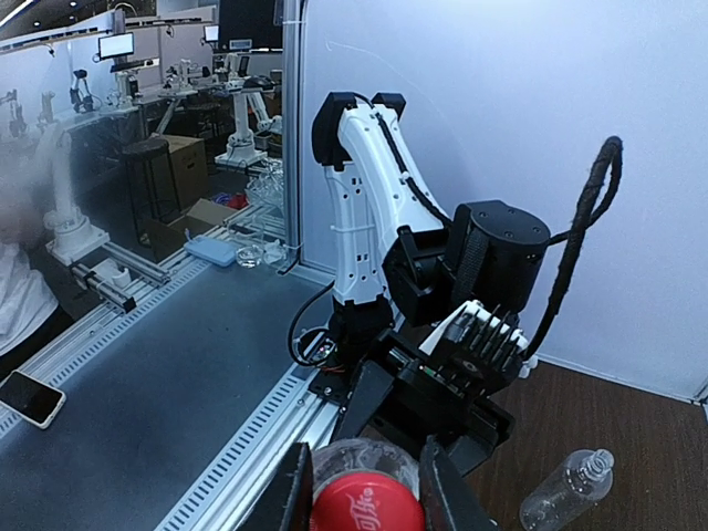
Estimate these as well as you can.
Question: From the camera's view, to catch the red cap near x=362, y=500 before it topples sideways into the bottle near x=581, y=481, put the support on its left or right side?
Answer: right

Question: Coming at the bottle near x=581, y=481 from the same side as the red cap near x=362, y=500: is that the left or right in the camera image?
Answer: left

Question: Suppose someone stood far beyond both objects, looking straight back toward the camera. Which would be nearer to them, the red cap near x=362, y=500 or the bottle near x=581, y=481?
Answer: the bottle

